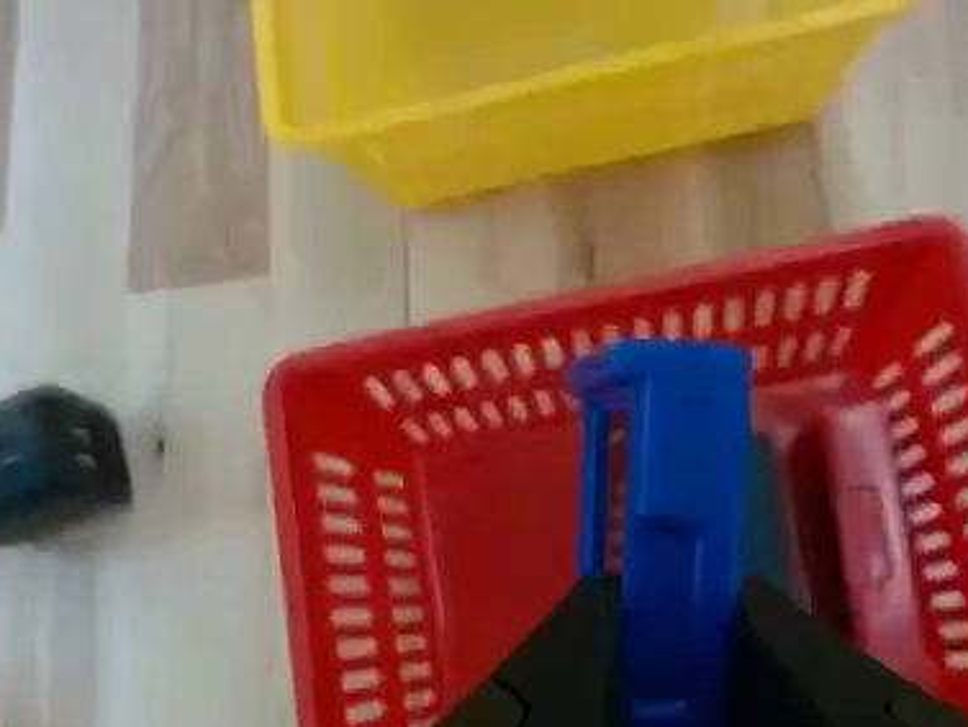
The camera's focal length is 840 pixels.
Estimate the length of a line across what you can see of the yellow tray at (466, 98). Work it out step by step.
Real size ≈ 14.1 cm
Opposite edges: (263, 102), (820, 102)
Size in pixels = 820 − 263 = 557 px
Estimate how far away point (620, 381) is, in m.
0.101
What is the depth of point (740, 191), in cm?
23.8
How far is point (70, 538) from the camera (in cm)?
24.1
